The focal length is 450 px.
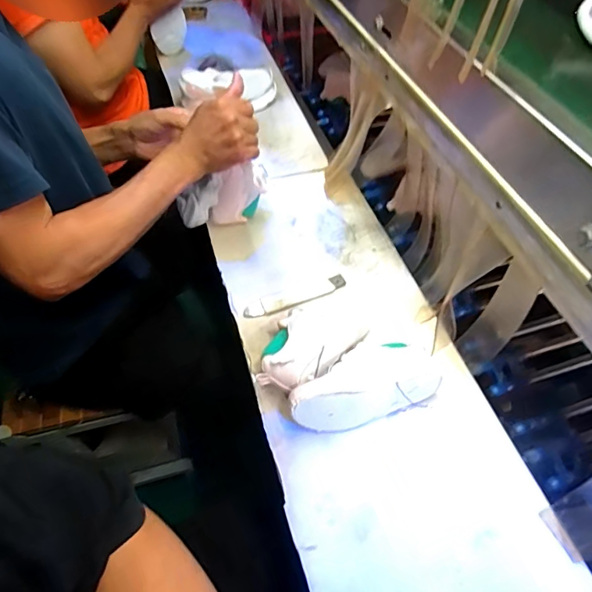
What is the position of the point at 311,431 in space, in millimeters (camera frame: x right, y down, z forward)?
(19, 170, 560)

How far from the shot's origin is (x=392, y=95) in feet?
2.244

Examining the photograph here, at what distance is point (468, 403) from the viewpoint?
59.8 centimetres

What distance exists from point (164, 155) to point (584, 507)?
26.09 inches

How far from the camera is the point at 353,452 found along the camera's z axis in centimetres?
54.7

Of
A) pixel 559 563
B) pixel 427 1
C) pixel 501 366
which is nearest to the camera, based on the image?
pixel 559 563

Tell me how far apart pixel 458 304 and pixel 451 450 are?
284mm

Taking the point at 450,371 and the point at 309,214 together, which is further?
the point at 309,214

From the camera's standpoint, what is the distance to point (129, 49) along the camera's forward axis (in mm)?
1011

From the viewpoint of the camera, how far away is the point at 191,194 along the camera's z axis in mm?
737

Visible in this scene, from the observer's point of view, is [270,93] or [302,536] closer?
[302,536]

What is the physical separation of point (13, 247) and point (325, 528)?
0.452 meters

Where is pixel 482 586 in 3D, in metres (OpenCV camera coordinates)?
(0.195, 0.305, 0.469)

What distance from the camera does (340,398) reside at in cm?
52.6

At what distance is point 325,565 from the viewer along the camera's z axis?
47.9cm

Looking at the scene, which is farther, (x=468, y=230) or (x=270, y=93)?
(x=270, y=93)

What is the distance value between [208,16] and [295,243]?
3.212 ft

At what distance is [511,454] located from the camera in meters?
0.561

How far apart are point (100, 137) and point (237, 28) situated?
2.504 ft

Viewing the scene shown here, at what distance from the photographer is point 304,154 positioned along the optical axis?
3.046 feet

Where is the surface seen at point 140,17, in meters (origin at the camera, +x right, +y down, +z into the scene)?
(-0.368, -0.657, 1.057)

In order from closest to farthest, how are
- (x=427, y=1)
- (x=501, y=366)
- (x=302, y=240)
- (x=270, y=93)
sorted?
(x=427, y=1)
(x=501, y=366)
(x=302, y=240)
(x=270, y=93)

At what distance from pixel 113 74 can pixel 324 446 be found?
908mm
